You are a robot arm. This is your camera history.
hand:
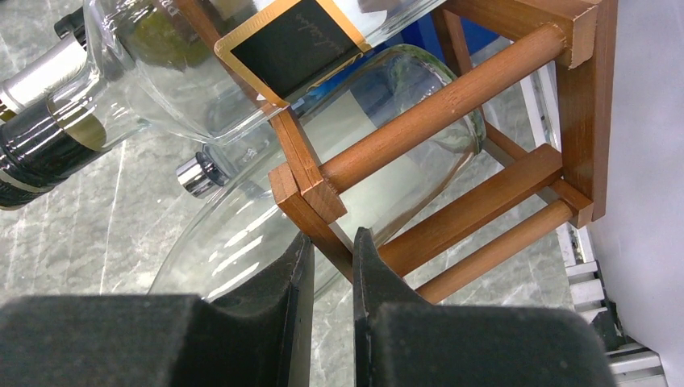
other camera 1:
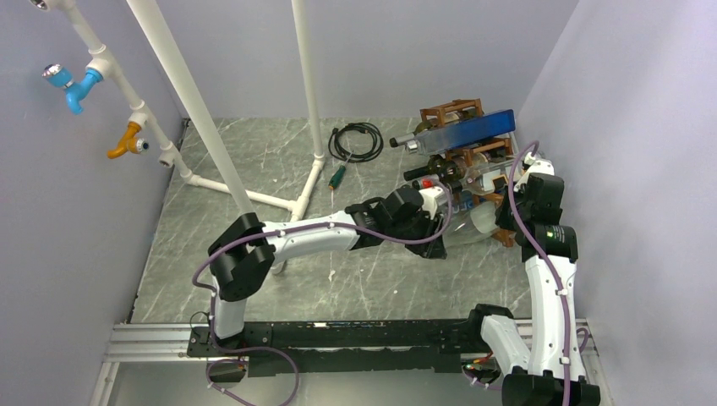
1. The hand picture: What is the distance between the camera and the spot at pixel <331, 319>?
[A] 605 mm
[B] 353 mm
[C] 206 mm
[B] 353 mm
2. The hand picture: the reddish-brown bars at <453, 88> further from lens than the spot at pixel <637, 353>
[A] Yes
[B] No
[B] No
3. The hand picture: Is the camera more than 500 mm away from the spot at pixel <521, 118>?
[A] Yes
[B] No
[B] No
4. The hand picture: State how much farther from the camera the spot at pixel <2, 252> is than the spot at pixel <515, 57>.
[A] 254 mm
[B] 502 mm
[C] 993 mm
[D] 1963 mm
[A] 254 mm
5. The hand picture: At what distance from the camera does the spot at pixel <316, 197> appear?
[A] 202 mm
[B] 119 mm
[B] 119 mm
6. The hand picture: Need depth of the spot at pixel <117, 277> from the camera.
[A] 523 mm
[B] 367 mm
[B] 367 mm
